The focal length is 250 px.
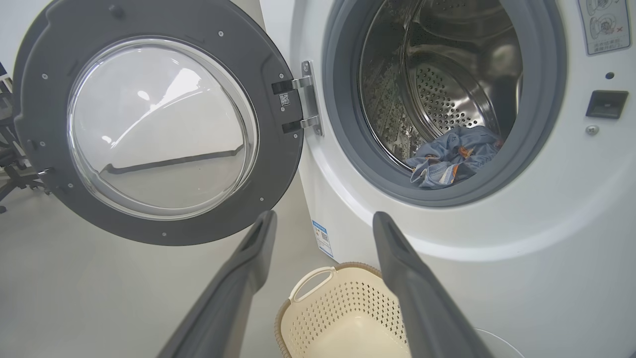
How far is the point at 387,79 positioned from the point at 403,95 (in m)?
0.061

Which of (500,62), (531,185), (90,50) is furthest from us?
(500,62)

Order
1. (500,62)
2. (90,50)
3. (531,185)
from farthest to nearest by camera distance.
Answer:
(500,62)
(90,50)
(531,185)

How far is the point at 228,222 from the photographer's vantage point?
49.7 cm

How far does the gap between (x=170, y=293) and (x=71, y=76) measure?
0.618 meters

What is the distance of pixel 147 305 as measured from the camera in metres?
0.687

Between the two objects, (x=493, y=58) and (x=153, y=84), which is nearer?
(x=153, y=84)

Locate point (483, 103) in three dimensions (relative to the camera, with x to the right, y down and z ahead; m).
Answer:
(0.372, -0.167, 0.518)

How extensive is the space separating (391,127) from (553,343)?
468mm

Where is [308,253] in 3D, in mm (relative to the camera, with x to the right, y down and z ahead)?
(-15, 225, 736)

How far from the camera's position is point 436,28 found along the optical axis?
51.5cm

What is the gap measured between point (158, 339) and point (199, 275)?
7.62 inches

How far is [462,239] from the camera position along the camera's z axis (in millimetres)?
324

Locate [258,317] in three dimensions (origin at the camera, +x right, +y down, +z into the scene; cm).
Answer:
(-13.3, 33.3, 57.9)

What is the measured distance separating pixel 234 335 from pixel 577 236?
29.6 centimetres

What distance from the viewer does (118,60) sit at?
0.328m

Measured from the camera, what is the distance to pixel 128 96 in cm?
33.8

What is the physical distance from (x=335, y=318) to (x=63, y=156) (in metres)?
0.566

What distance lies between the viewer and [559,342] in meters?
0.252

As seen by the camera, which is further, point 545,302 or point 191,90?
point 191,90

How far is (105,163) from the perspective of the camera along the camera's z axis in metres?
0.352

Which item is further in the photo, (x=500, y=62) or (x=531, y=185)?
(x=500, y=62)

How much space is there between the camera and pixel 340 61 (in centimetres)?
39.3
